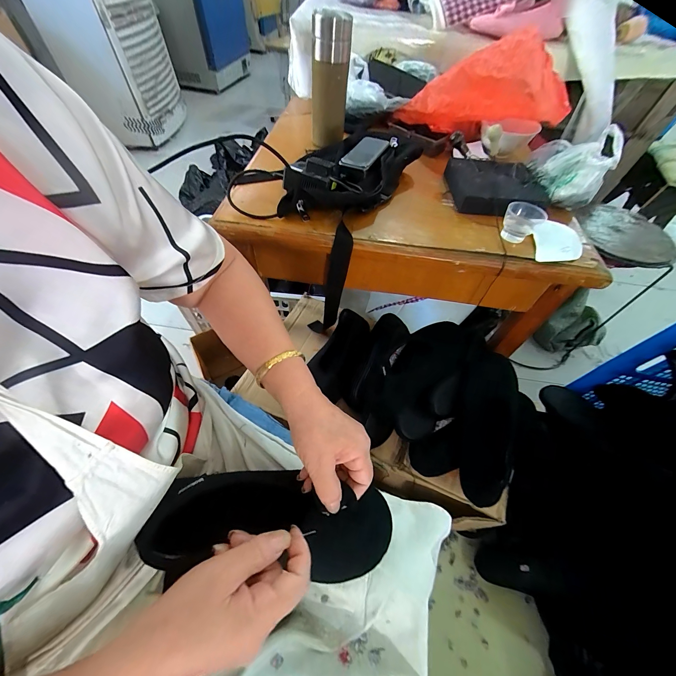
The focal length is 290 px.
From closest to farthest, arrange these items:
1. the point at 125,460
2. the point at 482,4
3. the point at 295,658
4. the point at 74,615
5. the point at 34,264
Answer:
the point at 34,264 < the point at 125,460 < the point at 74,615 < the point at 295,658 < the point at 482,4

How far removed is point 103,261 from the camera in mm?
174

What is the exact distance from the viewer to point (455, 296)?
519 mm

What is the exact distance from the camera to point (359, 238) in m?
0.446

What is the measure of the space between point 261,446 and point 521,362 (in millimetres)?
985

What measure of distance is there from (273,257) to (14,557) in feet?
1.381

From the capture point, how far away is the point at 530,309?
1.743 ft

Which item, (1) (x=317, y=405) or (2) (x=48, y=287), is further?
(1) (x=317, y=405)

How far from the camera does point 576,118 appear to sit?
0.783m

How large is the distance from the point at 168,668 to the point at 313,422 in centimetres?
18.1

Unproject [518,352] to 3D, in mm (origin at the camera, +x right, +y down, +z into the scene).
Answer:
(654, 53, 1035)

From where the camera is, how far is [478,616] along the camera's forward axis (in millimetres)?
630

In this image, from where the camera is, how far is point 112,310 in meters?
0.185

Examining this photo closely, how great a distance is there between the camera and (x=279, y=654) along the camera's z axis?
29.7 cm

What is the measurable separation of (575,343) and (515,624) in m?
0.826

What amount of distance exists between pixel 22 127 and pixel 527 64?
744 mm

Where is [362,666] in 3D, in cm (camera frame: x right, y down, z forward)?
(2.6, 35.9, 31.3)

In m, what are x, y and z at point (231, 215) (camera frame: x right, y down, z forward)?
(-0.170, -0.195, 0.457)

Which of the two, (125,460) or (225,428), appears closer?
(125,460)

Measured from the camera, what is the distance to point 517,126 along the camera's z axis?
24.44 inches

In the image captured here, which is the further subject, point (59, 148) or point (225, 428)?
point (225, 428)

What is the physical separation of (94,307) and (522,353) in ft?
3.896

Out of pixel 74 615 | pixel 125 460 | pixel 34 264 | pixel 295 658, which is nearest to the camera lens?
pixel 34 264
